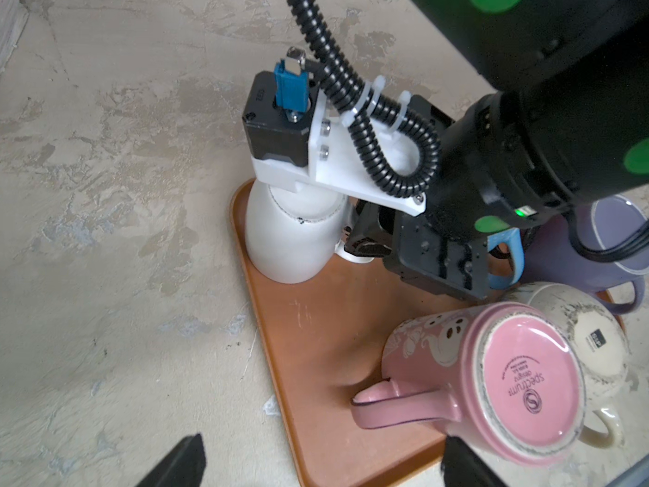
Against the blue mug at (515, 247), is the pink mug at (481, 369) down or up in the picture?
Down
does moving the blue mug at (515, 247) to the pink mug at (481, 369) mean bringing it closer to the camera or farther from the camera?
Closer
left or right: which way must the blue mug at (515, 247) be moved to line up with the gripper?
Left
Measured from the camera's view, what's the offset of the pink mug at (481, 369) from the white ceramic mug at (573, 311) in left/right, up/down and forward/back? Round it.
4 inches to the left, 1 inch down and 2 inches back
